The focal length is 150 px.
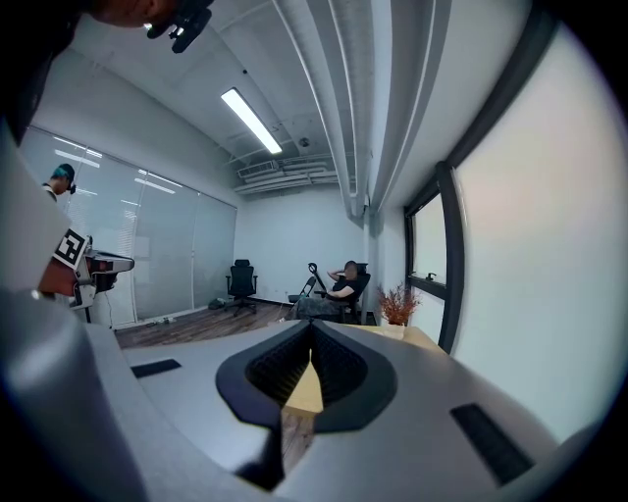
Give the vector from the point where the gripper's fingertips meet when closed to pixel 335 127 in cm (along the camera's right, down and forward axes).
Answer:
(14.7, -87.6, 73.1)

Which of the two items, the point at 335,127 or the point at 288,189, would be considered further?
the point at 288,189

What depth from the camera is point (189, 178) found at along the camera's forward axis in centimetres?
214.0

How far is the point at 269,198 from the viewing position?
3.417 metres

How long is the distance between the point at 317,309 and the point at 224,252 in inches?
101.48

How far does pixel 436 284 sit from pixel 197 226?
141.93 inches

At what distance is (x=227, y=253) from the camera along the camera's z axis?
10.454 feet

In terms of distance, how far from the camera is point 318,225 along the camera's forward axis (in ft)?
10.039

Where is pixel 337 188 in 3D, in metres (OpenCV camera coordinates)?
(0.483, -1.290, 3.016)

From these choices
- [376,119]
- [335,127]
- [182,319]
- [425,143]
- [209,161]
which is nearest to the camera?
[425,143]

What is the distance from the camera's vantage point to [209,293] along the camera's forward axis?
2675 millimetres

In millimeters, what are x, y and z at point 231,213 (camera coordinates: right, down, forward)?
(-2010, -870, 3265)

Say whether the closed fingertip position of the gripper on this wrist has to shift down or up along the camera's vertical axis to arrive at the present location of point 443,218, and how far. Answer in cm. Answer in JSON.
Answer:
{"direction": "up", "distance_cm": 29.4}

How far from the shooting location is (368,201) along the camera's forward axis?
7.754ft

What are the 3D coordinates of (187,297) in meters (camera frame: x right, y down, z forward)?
(-2.350, 0.901, 2.199)

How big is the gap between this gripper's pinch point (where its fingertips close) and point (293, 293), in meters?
3.182

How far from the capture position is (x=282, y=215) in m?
3.283

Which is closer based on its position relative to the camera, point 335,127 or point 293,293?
point 335,127

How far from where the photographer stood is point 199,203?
8.007 feet

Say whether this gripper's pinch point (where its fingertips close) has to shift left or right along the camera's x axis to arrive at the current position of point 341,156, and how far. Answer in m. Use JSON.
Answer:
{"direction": "right", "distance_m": 0.245}

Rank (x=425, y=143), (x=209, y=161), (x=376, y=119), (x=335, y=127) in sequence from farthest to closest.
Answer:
(x=209, y=161)
(x=376, y=119)
(x=335, y=127)
(x=425, y=143)

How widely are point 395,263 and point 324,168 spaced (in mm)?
2110

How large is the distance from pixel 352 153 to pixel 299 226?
1.813m

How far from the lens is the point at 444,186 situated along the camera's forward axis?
0.758m

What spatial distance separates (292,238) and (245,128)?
7.700 feet

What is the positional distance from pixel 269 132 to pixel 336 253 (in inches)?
92.10
